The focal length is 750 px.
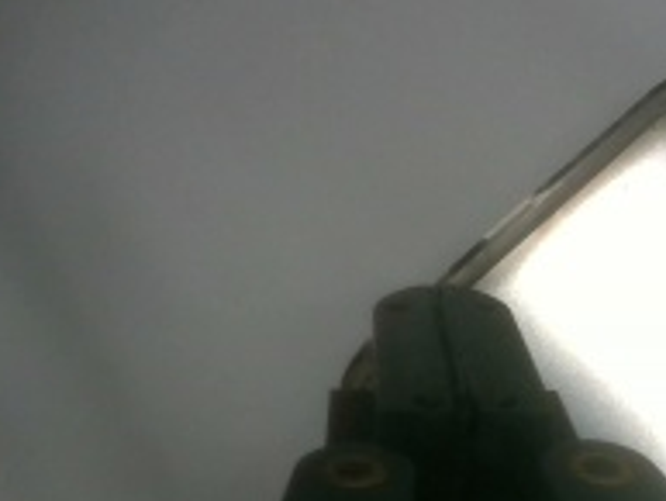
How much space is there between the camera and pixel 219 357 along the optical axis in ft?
0.42

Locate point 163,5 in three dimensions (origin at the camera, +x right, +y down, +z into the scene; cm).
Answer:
(-3.3, -4.8, 15.2)

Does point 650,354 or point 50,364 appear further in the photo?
point 50,364

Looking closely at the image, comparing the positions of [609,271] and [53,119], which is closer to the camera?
[609,271]

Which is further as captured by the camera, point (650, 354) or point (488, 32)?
point (488, 32)

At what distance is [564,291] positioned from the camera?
11.8 cm

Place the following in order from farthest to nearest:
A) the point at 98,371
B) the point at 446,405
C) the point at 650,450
1. the point at 98,371
2. the point at 650,450
3. the point at 446,405

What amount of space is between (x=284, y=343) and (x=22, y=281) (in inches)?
2.05

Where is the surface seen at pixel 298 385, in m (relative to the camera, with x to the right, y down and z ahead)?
(-0.006, 0.022, 0.123)

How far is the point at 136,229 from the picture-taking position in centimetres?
13.8

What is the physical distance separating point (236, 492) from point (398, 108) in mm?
71

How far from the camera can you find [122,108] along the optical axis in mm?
147

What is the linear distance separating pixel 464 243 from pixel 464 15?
0.142 ft

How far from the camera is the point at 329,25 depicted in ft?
0.47

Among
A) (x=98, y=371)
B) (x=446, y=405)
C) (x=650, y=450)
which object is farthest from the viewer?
(x=98, y=371)

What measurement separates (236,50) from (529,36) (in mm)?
54

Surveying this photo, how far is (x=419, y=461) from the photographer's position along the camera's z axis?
0.248 feet

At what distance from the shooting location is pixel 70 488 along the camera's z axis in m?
0.13

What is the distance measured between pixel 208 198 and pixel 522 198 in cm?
5.5

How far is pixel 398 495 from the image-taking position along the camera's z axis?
66 mm

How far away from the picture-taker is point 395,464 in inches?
2.75

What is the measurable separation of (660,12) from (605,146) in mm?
27

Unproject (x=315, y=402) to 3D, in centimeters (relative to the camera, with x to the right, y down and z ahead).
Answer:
(-0.3, 2.5, 12.1)
